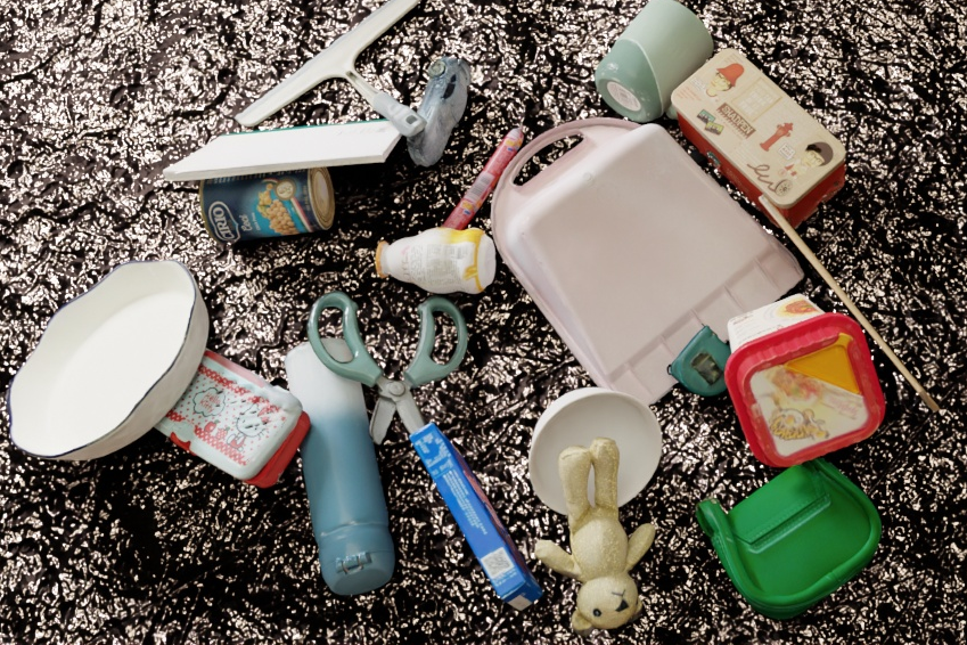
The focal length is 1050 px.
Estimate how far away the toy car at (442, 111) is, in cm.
107.7
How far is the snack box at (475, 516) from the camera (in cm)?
87.7
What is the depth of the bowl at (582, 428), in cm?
90.2
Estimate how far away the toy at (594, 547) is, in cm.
85.4
